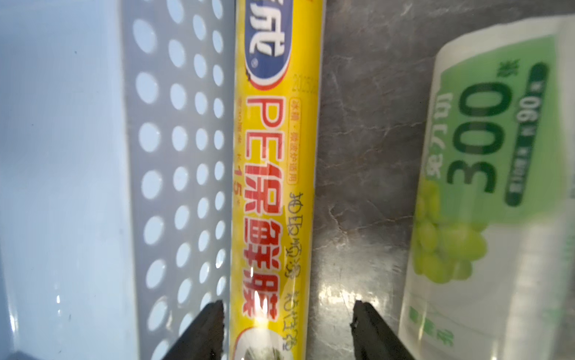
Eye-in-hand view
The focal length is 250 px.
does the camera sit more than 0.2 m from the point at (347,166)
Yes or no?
no

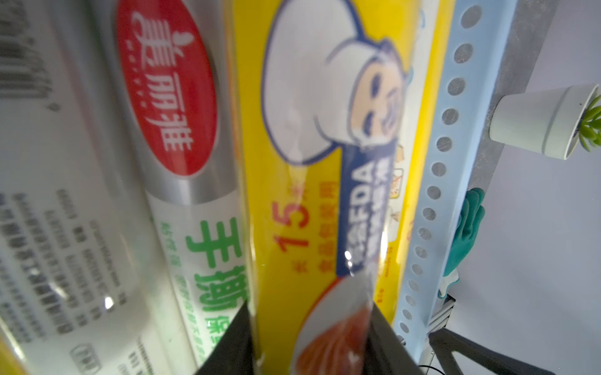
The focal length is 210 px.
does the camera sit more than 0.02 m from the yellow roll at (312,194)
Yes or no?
yes

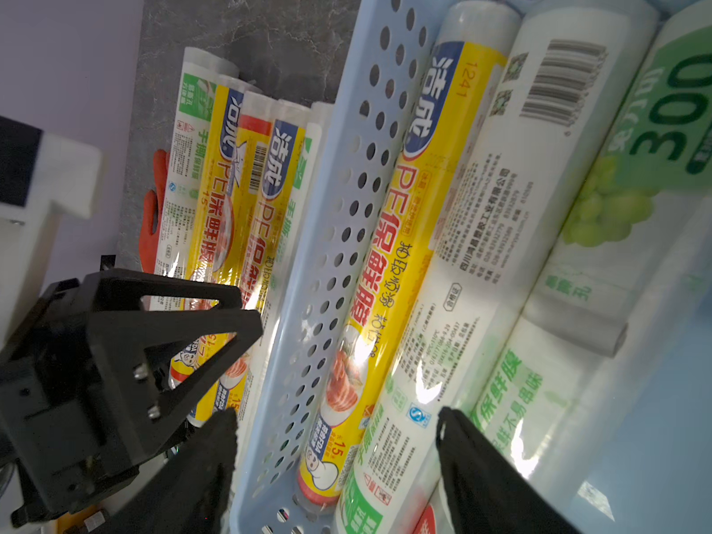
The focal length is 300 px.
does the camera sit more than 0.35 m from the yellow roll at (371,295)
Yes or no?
no

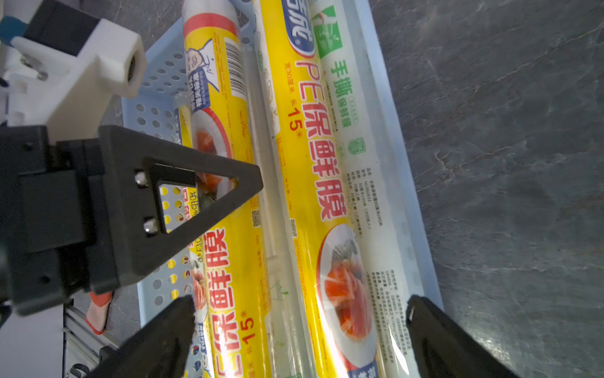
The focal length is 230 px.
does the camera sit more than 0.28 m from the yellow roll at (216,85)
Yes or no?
no

